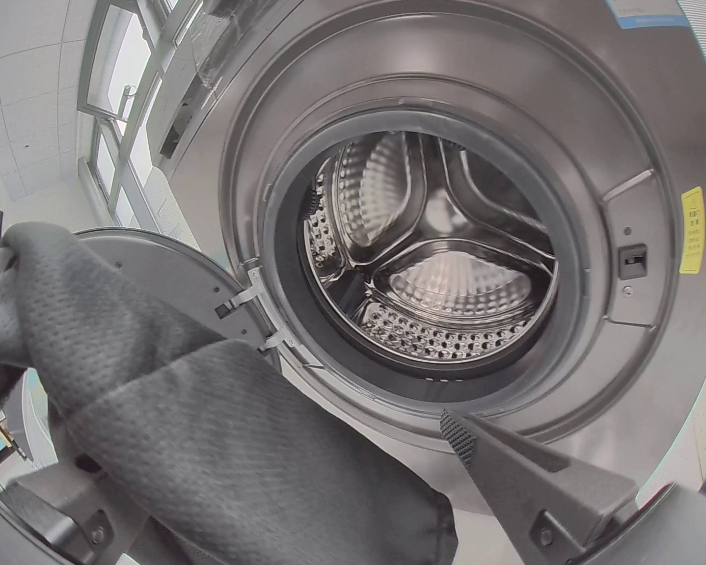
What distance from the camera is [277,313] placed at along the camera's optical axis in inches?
13.76

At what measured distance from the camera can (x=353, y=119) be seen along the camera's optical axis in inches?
6.67

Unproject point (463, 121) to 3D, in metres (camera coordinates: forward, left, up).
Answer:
(0.140, -0.072, 0.100)

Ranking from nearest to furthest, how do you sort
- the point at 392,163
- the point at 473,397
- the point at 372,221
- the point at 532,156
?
the point at 532,156 < the point at 473,397 < the point at 392,163 < the point at 372,221

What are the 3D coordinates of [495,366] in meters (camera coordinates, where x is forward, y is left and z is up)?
(0.268, -0.164, -0.094)

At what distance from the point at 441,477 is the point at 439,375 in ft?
0.617

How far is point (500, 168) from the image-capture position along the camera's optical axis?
14.4 cm

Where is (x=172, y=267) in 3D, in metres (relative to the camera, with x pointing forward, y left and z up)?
(0.264, 0.220, 0.019)

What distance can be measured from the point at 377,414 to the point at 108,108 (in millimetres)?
3382

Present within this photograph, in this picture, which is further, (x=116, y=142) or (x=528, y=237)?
(x=116, y=142)

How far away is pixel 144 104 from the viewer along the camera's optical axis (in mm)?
1330

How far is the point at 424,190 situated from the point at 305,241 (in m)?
0.239

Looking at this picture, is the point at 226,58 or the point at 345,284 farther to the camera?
the point at 345,284

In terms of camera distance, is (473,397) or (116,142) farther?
(116,142)

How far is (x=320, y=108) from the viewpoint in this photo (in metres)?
0.180

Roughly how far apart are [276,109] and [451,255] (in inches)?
15.95

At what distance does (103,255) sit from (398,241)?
0.504m

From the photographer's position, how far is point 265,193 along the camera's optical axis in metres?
0.243

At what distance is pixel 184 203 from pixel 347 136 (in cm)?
29.6

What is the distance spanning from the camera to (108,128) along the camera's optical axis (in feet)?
5.521

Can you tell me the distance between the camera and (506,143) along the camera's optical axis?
13.5 cm

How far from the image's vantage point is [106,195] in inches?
97.62

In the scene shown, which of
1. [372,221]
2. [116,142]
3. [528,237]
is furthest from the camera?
[116,142]
